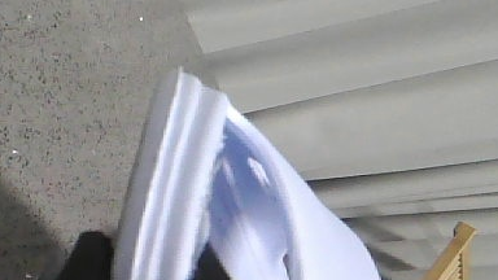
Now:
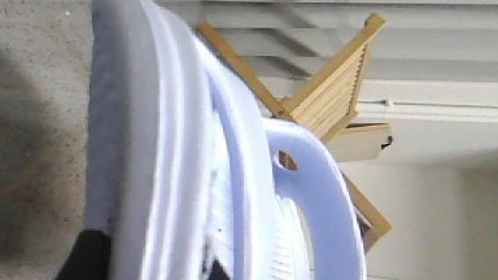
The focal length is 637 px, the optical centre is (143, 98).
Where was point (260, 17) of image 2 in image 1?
hidden
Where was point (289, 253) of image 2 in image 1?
out of view
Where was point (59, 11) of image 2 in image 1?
hidden
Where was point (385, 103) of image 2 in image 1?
out of view
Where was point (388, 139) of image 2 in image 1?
out of view
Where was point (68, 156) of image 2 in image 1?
out of view
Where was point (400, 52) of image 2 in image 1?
out of view
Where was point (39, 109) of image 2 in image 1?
out of view
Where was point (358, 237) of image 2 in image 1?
out of view
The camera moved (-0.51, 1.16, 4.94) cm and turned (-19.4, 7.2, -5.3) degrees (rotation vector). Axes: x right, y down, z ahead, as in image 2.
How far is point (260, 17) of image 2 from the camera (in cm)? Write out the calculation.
Match in image 1: hidden, so can't triangulate
Depth: about 112.7 cm
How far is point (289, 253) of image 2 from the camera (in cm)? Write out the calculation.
Match in image 1: out of view, so can't triangulate
Depth: about 24.2 cm
